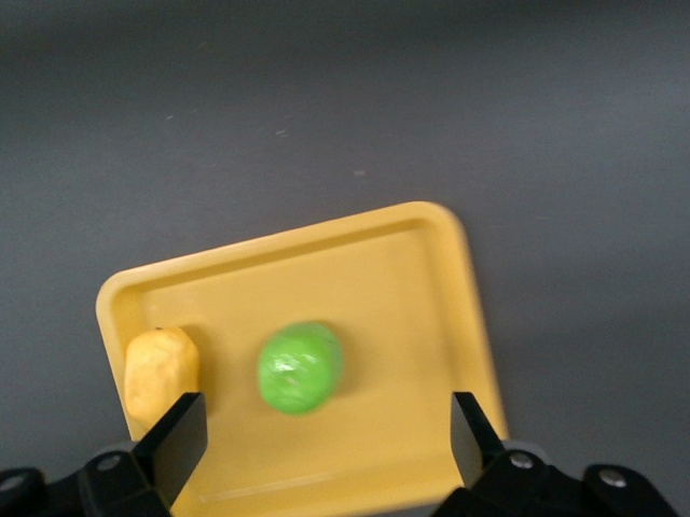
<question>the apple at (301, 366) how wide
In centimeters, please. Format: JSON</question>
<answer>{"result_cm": 7}</answer>
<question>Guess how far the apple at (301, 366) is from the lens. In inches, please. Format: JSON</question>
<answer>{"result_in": 13}</answer>
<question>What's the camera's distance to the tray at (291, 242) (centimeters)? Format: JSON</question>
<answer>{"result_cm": 36}</answer>
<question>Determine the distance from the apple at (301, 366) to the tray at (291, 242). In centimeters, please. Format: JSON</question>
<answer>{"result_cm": 11}</answer>
